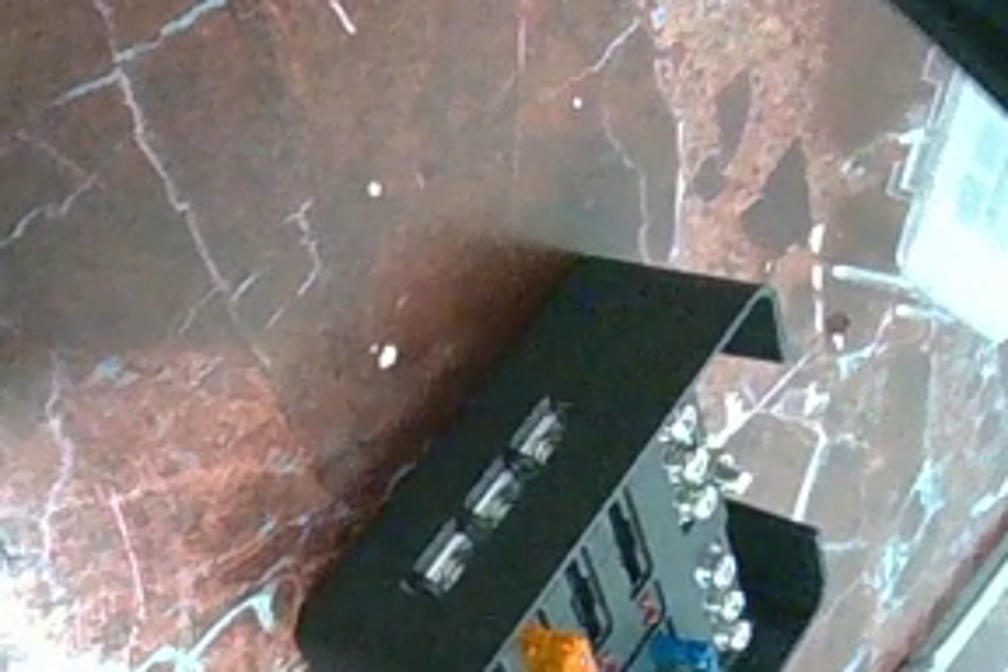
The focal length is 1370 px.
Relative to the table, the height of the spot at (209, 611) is 0 cm.
